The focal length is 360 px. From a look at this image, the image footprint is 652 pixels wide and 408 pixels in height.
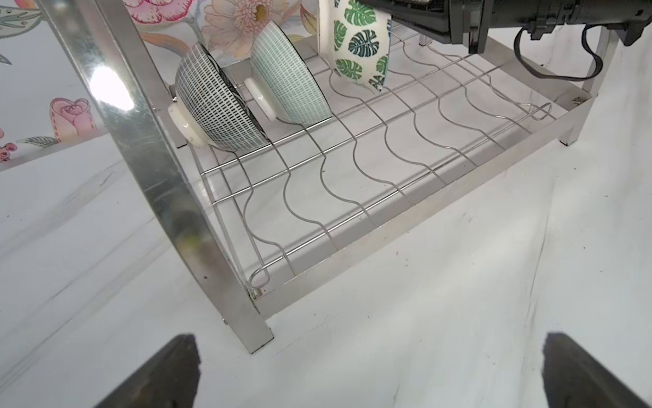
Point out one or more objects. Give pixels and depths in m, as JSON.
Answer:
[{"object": "leaf-print bowl", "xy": [358, 40], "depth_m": 0.282}, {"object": "pale mint bowl", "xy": [289, 79], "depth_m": 0.339}, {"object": "dish rack", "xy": [125, 107], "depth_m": 0.176}, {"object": "dark navy bowl", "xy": [214, 107], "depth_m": 0.324}]

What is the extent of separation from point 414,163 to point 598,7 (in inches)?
8.67

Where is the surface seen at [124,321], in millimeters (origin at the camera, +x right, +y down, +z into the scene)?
(-165, 88, 341)

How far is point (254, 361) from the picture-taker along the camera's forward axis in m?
0.305

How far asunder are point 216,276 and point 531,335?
9.38 inches

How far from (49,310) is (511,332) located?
391mm

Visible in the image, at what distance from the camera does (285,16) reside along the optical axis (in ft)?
1.760

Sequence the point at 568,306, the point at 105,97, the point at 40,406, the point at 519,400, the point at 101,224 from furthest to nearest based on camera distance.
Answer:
the point at 101,224 → the point at 40,406 → the point at 568,306 → the point at 519,400 → the point at 105,97

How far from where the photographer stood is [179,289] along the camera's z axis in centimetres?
35.0

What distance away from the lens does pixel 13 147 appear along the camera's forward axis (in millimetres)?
514

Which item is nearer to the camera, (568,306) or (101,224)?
(568,306)

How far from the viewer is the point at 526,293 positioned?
296 mm

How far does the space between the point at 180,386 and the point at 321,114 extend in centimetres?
30.0

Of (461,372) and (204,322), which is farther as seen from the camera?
(204,322)

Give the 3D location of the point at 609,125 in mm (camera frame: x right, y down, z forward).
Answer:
(344, -87, 385)

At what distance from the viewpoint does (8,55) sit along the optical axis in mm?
446

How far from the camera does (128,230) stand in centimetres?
39.7

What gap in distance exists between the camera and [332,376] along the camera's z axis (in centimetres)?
28.9
